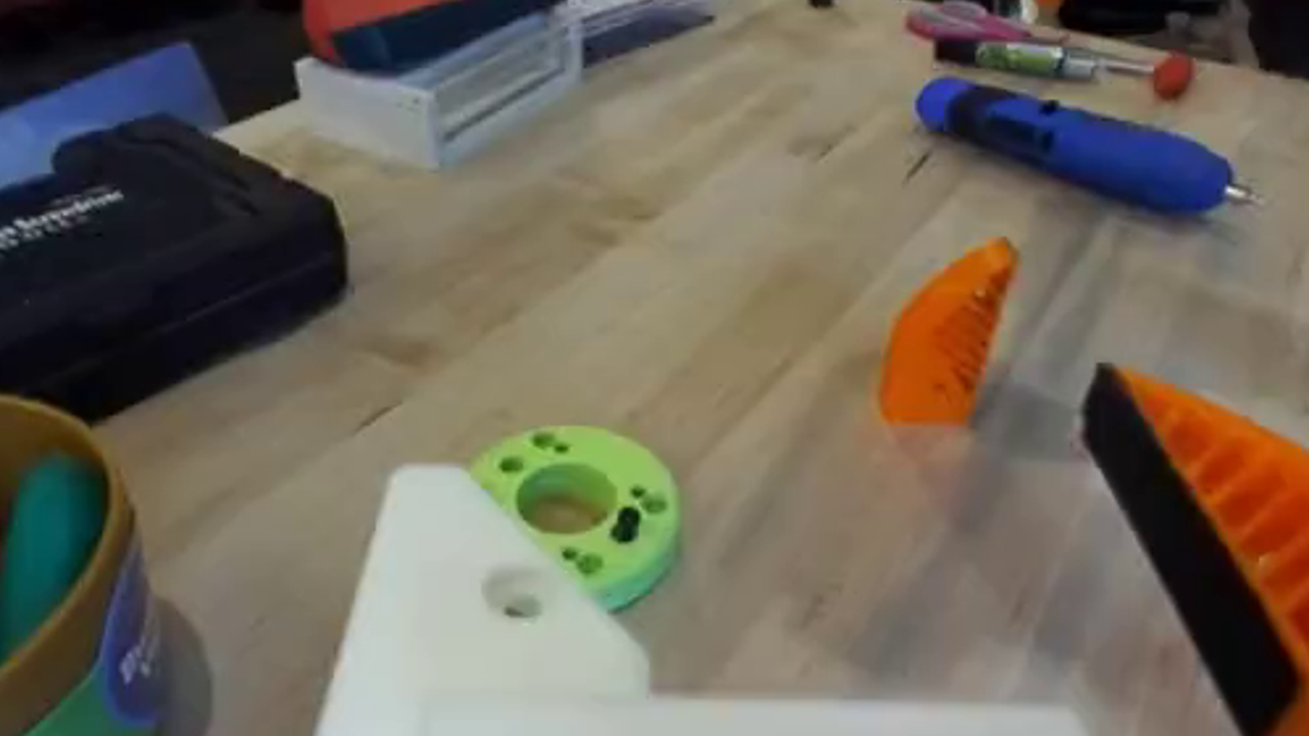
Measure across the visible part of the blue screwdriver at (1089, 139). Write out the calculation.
Real size ≈ 4.2 cm
Opposite edges: (1078, 182), (1095, 116)
Size in pixels = √((1095 − 1078)² + (182 − 116)²) = 68 px
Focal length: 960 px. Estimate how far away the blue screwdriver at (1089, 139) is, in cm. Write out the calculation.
Distance = focal length × real size ÷ size in pixels = 960 × 4.2 ÷ 68 = 59.3 cm
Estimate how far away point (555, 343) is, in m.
0.481
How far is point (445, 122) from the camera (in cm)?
62.0
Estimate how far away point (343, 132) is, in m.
0.644
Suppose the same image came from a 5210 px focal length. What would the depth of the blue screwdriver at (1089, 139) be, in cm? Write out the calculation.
Distance = focal length × real size ÷ size in pixels = 5210 × 4.2 ÷ 68 = 321.8 cm
